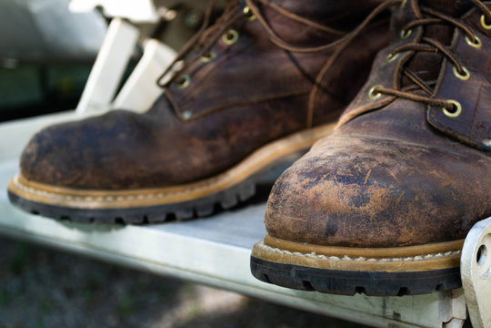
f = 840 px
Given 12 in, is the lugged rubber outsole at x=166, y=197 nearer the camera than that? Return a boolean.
false
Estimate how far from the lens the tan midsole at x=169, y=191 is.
The tan midsole at x=169, y=191 is at a depth of 20.7 in.
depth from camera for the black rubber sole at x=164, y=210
Looking through the camera, the black rubber sole at x=164, y=210 is about 20.5 in away.
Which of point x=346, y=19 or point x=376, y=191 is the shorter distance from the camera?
Between point x=346, y=19 and point x=376, y=191, the one more in the foreground is point x=376, y=191.
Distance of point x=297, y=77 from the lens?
Along the camera's viewing axis, point x=297, y=77 is 21.3 in out.
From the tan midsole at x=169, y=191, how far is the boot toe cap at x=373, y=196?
The tan midsole at x=169, y=191 and the boot toe cap at x=373, y=196 are 6.5 in apart.
